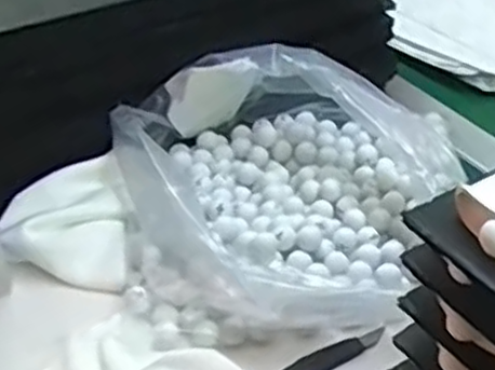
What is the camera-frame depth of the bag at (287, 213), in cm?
55.0
